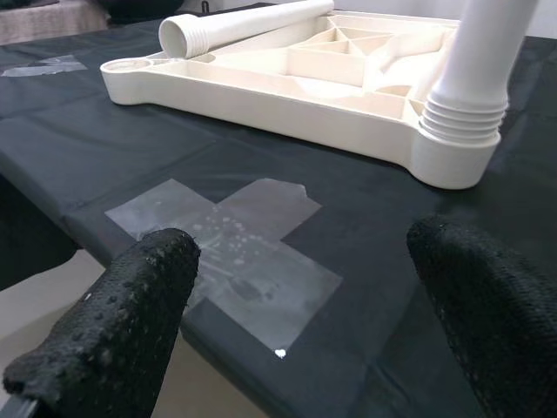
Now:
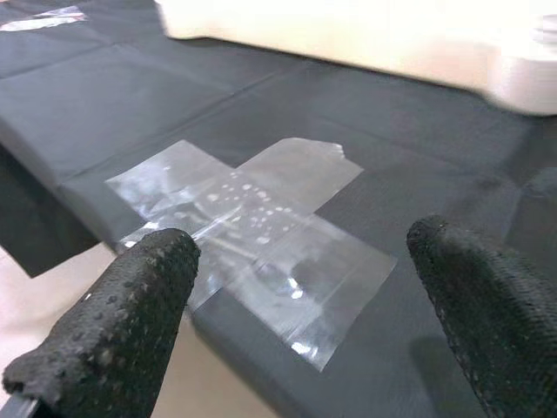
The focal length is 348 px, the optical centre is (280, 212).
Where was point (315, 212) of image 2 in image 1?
[281, 240]
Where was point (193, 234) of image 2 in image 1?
hidden
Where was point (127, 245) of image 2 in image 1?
hidden
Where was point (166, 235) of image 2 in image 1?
on the gripper
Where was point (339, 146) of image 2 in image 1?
[303, 187]
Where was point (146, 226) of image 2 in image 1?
hidden
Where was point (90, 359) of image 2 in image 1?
on the gripper
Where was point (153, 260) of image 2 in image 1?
on the gripper
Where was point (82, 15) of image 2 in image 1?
[78, 63]
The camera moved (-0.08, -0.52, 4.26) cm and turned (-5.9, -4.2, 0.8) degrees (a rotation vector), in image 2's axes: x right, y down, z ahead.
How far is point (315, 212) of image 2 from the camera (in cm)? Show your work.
In image 1: (281, 240)
Lens distortion: small
Corrected for the turn = (281, 240) rotated by (5.9, 4.2, -0.8) degrees = (307, 204)
Parallax in x = 307 - 315 = -8 px, too small to triangulate
Estimated depth: about 17.6 cm
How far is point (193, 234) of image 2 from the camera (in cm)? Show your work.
In image 1: hidden, so can't triangulate
Estimated depth: about 16.9 cm
